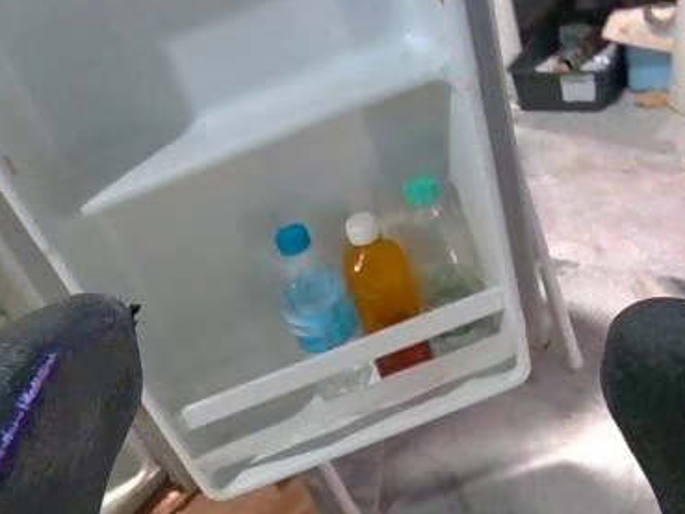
Would you say point (238, 160) lies more than 0.3 m from where the camera is? Yes or no?
=> Yes
Relative to point (147, 65), how far back does point (206, 485) sit?
=> 0.134 m
How much distance separates the camera from point (158, 206)?
=> 0.615 m
How far from the camera would you say point (132, 119) is?
=> 0.585 m
For this image, is point (466, 58) less than 0.3 m away from the camera? Yes or no?
=> No
Need depth of point (316, 15) from the camera.
=> 0.590 m
How long would a straight line from point (132, 119) to point (238, 160) be?
=> 0.088 m
What is the Euclidean distance between point (206, 485) and point (147, 65)?
=> 0.387 m
